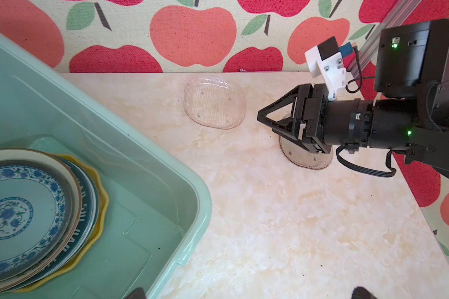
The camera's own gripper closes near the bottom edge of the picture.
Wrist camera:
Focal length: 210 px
| gripper tip distance to the plate at (19, 180) (metres) | 0.393 |
| the pale green plastic bin at (17, 106) range from camera (metres) | 0.299 |
| the pale green plastic bin at (17, 106) alignment move from the gripper's centerline (metres; count left and down as positive) | [0.328, -0.038] |
